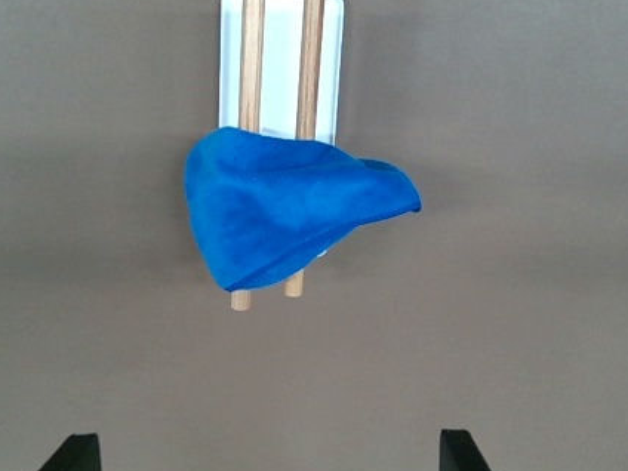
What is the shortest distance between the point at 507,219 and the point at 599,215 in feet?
0.305

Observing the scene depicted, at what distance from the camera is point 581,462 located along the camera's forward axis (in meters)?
0.656

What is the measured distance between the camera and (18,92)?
50.2cm

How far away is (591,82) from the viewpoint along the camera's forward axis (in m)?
0.526

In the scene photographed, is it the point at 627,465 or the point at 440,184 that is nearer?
the point at 440,184

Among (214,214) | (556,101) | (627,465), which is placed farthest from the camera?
(627,465)

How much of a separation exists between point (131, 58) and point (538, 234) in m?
0.419

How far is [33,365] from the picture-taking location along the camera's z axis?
0.582 m

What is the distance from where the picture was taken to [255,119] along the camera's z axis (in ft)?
1.300

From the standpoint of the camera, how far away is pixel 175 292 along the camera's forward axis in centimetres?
56.7

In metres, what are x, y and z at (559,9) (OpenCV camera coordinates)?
(0.218, -0.201, 0.505)

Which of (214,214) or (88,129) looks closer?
(214,214)

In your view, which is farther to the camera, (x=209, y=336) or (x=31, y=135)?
(x=209, y=336)

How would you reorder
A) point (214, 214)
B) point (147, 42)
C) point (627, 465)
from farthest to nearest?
point (627, 465), point (147, 42), point (214, 214)

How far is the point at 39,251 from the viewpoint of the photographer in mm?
546

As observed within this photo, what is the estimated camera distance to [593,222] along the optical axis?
1.864 ft

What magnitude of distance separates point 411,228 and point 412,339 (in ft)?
0.396

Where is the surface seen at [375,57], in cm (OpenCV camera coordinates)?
(5.5, -16.0, 51.0)

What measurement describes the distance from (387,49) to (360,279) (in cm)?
22.0

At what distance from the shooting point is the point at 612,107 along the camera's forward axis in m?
0.534

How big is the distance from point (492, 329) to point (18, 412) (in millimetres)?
502

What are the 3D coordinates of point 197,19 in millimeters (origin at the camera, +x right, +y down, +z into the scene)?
(-101, -187, 492)

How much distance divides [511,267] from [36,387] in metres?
0.501
